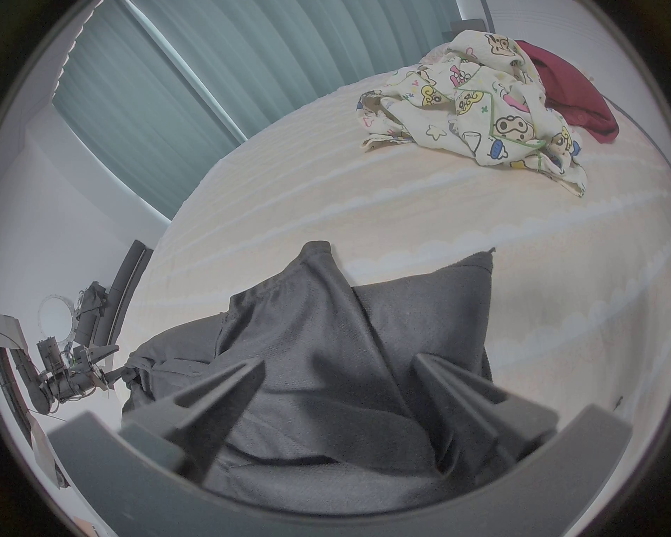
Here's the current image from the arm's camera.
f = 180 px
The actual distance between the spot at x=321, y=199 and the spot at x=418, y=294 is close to 16.1 cm.
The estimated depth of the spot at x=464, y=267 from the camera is 9.2 cm.
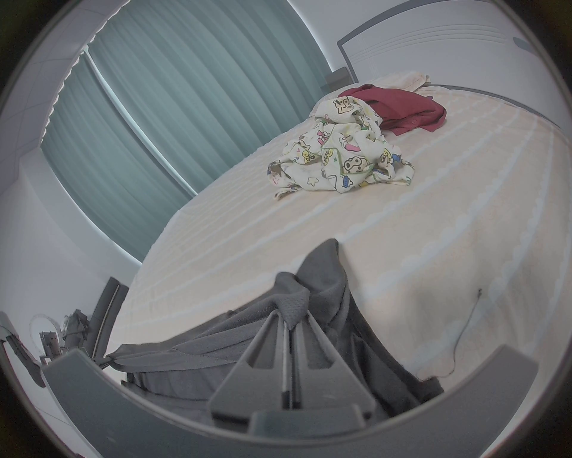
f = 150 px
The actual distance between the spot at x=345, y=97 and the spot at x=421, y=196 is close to 25.0 cm.
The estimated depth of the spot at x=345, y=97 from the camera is 24.9 cm.
